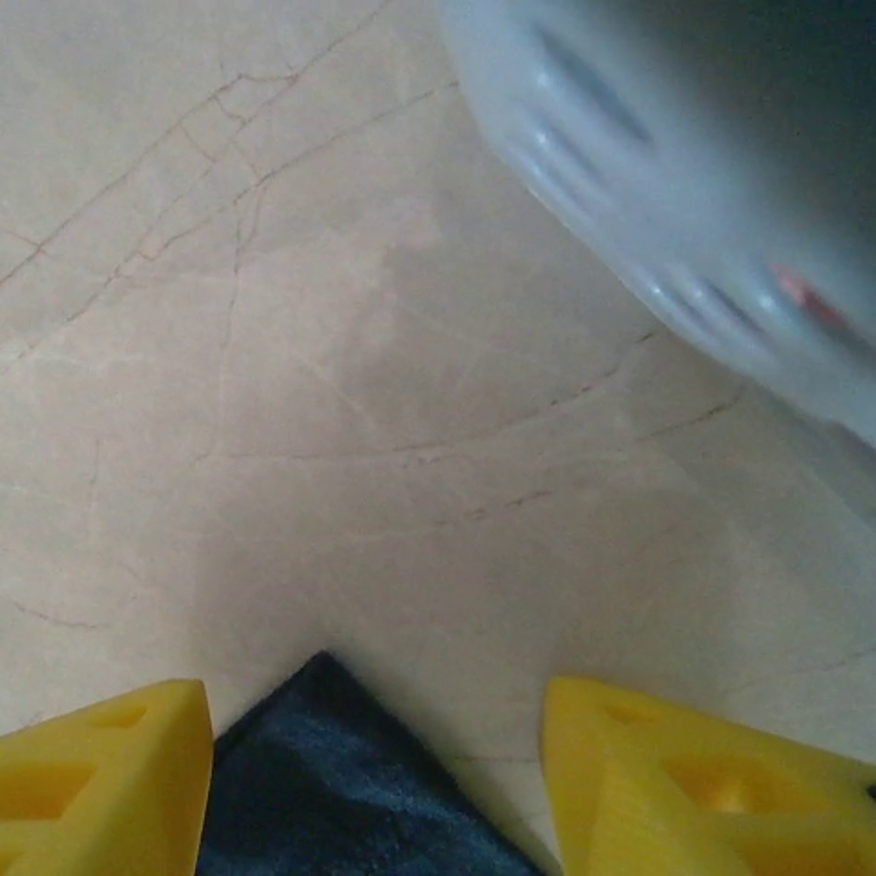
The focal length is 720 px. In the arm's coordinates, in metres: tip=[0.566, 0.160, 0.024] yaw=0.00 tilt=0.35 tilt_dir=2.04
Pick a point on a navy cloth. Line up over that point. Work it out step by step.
Navy cloth: pixel (325, 789)
Going straight down, the gripper lands at: (376, 695)
Error right in the image ≈ -0.008 m
Error up in the image ≈ -0.014 m
Image right, in the arm's axes = (cos(yaw), sin(yaw)) = (cos(0.00), sin(0.00)) = (1.000, 0.000)
Image up, in the arm's axes = (-sin(yaw), cos(yaw)) = (0.000, 1.000)
Move = error right × image right + error up × image up = -0.008 × (1.000, 0.000) + (-0.014) × (0.000, 1.000) = (-0.008, -0.014) m
Target = tip + move = (0.566, 0.160) + (-0.008, -0.014) = (0.558, 0.146) m
Distance to move = √((-0.008)² + (-0.014)²) = 0.016 m
Lined up already (within 0.02 m)? 0.016 < 0.02, so yes
